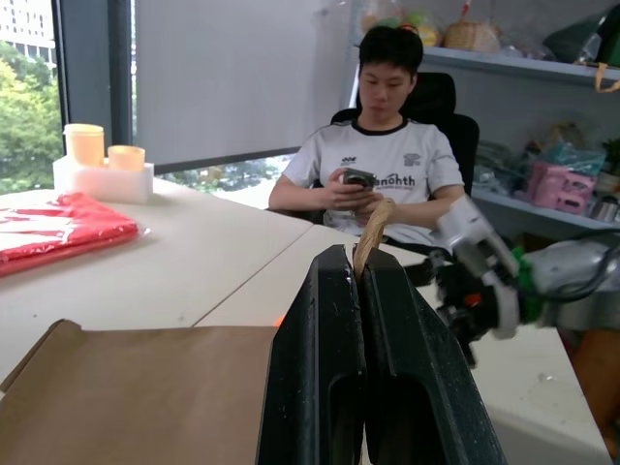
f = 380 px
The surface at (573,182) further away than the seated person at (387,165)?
yes
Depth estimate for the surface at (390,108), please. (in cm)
about 105.9 cm
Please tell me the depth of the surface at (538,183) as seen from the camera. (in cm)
about 142.6 cm
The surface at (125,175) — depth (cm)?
about 63.8 cm
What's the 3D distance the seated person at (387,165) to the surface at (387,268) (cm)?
about 105.5 cm
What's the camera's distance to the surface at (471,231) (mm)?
about 325 mm
